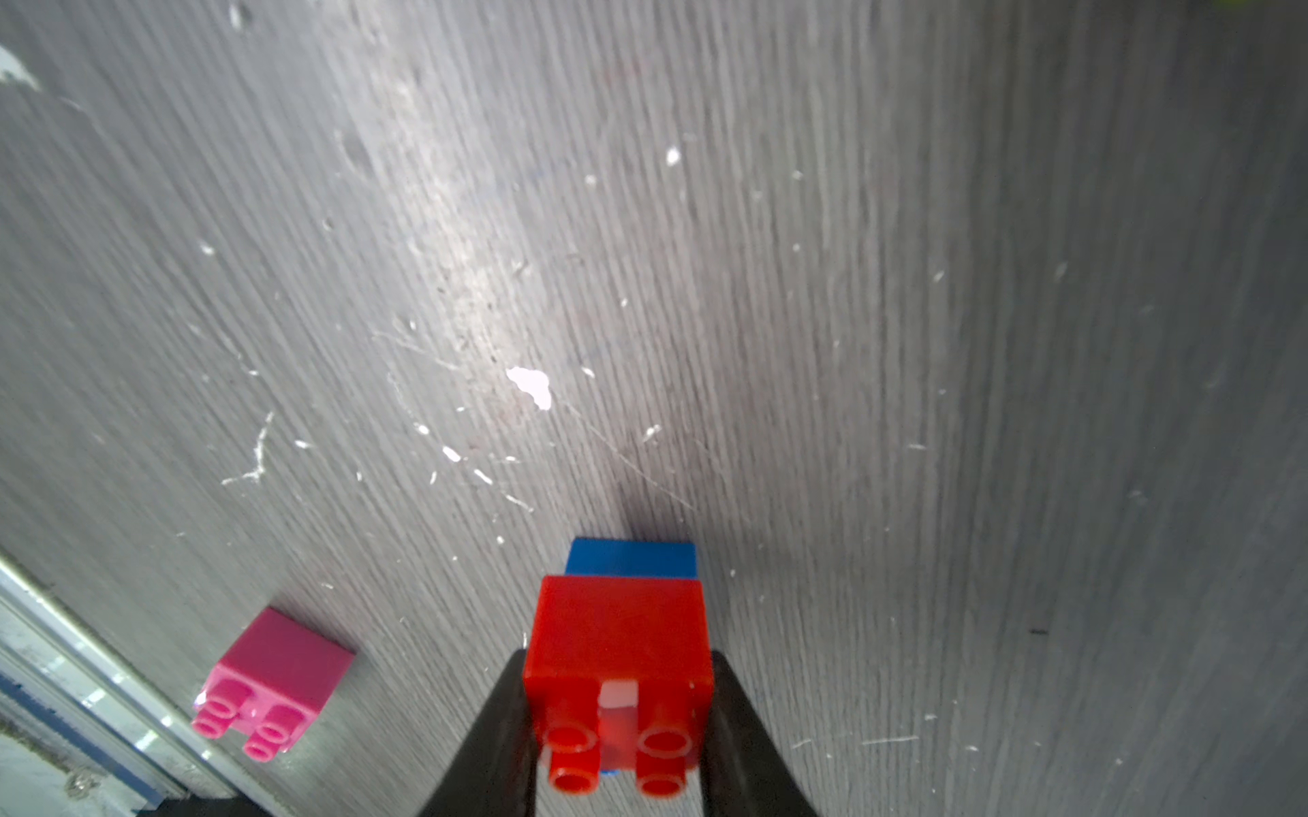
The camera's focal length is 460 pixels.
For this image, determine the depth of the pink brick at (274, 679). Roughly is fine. About 14 centimeters
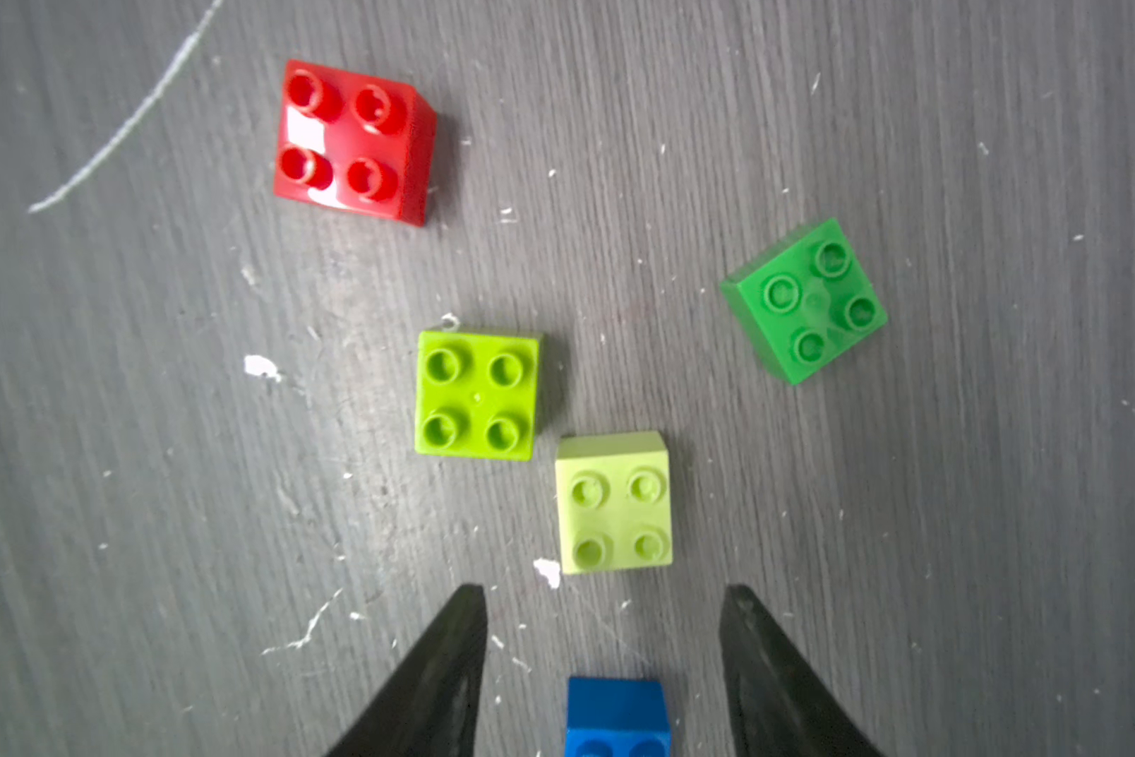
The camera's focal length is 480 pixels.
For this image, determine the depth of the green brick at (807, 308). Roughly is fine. About 13 centimeters
